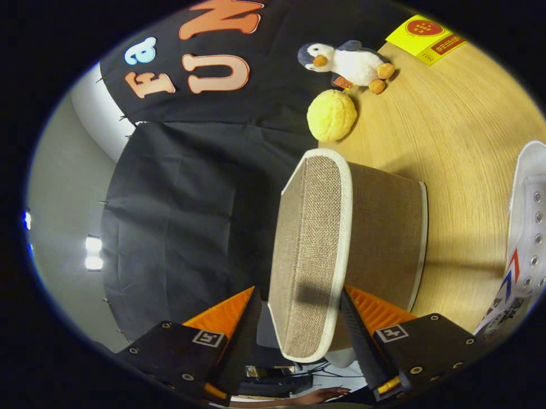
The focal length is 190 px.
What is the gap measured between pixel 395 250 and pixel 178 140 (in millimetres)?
1299

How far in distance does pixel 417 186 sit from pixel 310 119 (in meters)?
0.386

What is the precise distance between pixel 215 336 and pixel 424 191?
0.291m

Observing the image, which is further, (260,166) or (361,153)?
(260,166)

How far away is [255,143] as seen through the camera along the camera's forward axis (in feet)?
3.465

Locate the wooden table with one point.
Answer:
[461,137]

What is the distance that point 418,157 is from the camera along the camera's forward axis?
0.224 metres

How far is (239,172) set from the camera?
1.068m

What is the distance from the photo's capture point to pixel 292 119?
3.211 feet

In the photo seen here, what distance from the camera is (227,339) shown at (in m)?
0.069

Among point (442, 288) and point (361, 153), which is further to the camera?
point (361, 153)

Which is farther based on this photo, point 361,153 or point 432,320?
point 361,153

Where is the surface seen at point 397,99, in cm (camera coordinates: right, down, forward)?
(24.4, -25.8, 26.1)

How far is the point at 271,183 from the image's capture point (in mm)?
1084

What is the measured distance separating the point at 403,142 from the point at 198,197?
1.026 m

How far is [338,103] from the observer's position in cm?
39.8

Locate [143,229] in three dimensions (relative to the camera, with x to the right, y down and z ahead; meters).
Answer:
(-0.830, 0.168, 0.970)

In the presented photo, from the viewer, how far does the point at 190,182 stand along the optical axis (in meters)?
1.039
